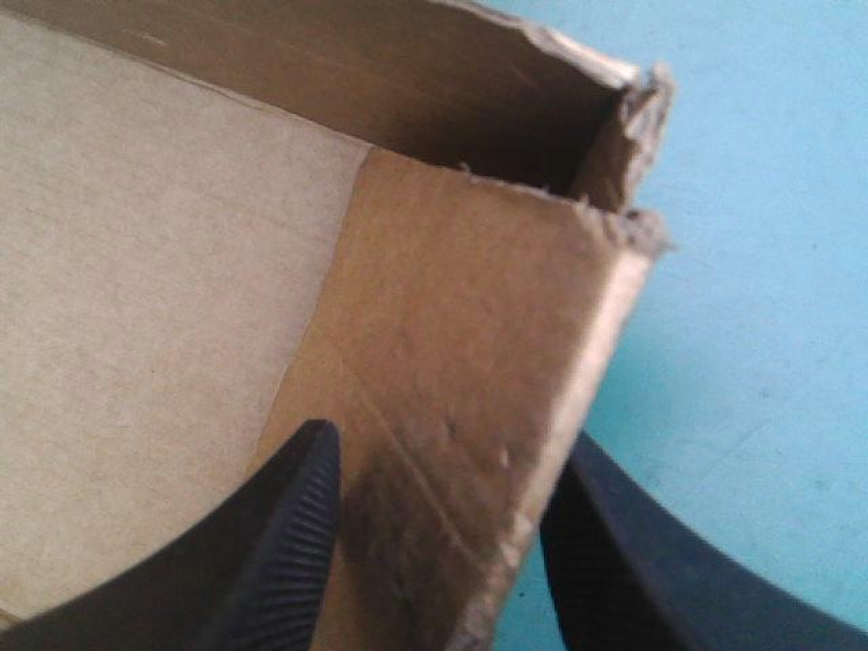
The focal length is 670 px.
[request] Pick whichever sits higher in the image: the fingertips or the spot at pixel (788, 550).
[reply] the fingertips
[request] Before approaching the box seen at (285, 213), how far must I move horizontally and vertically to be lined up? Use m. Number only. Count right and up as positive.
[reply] [-0.043, +0.028]
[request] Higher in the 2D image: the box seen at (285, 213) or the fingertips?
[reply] the box seen at (285, 213)
